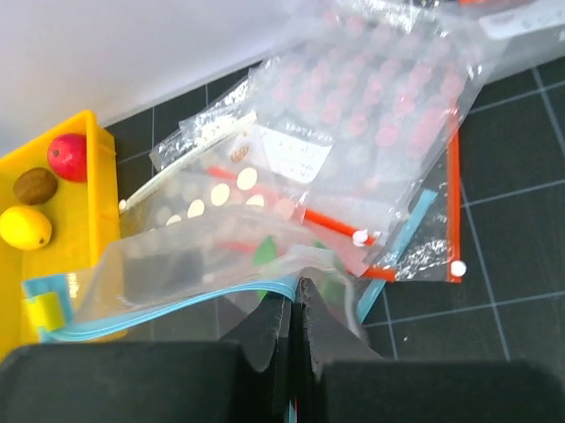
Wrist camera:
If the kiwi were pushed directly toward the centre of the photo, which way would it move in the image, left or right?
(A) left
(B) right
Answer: (B)
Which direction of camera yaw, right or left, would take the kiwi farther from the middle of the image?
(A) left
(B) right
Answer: (B)
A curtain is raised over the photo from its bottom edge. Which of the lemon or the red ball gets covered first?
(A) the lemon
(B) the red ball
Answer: (A)
